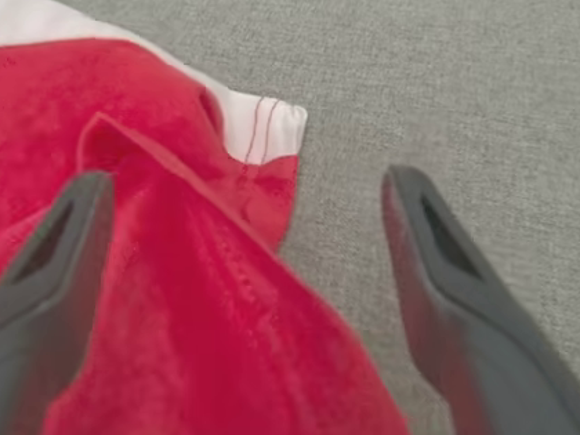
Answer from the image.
Is it the point at column 453, row 113 or the point at column 543, row 258 that's farther from the camera?
the point at column 453, row 113

How much distance separates the camera from the point at column 564, row 76?
20.0 cm

how far away is the point at column 414, row 43 from the camera in this shot
21.5 cm

Of the point at column 511, row 28 and the point at column 539, row 261, which has the smaller depth?
the point at column 539, row 261

